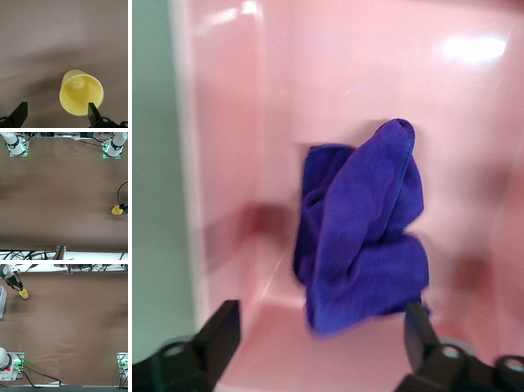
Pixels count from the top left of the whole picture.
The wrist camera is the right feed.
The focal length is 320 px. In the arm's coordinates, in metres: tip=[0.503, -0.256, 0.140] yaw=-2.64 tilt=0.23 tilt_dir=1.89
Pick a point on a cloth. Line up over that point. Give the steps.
Cloth: at (362, 236)
Going straight down, the gripper lands at: (334, 247)
Offset right in the picture ~ 0.020 m
Offset up in the picture ~ -0.001 m
Picture right, in the arm's axes = (cos(yaw), sin(yaw)) = (cos(-2.64), sin(-2.64)) = (-0.877, -0.481)
Picture up, in the arm's axes = (-sin(yaw), cos(yaw)) = (0.481, -0.877)
Move = offset right * picture right + offset up * picture up = 0.020 * (-0.877, -0.481) + (-0.001) * (0.481, -0.877) = (-0.018, -0.009) m
New position = tip + move = (0.503, -0.256) + (-0.018, -0.009) = (0.485, -0.265) m
Length of the move = sqrt((-0.018)**2 + (-0.009)**2) = 0.02012 m
Lined up to begin with (within 0.02 m)? 0.02012 >= 0.02, so no
